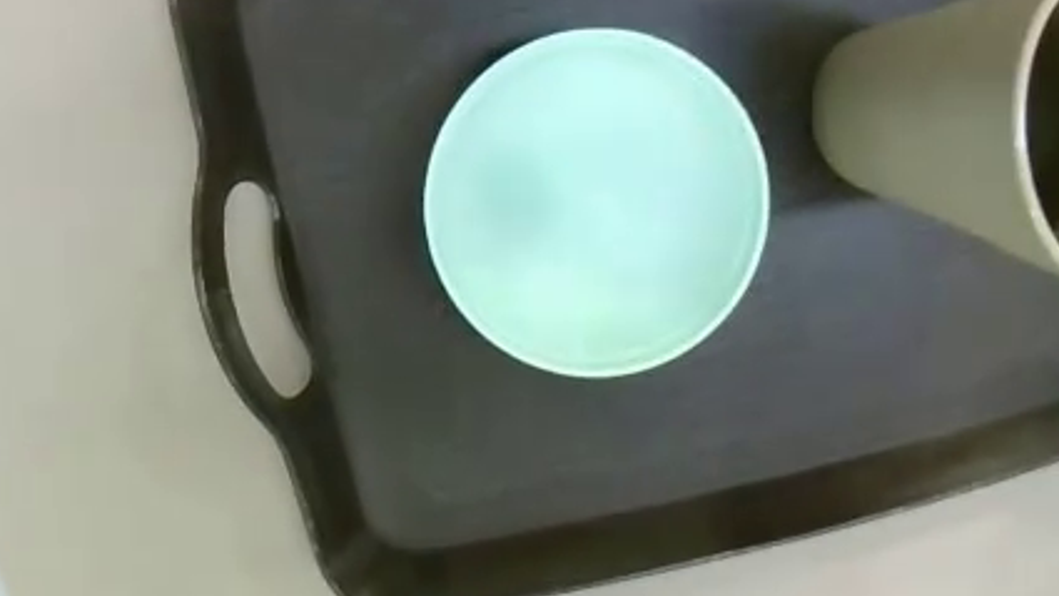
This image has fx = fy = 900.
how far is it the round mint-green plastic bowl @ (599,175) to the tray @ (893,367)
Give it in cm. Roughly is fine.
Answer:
16cm
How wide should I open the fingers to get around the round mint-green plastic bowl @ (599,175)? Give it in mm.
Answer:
114mm
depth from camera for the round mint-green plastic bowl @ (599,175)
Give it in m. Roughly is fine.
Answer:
0.33m
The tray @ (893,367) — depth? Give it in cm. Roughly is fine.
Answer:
36cm
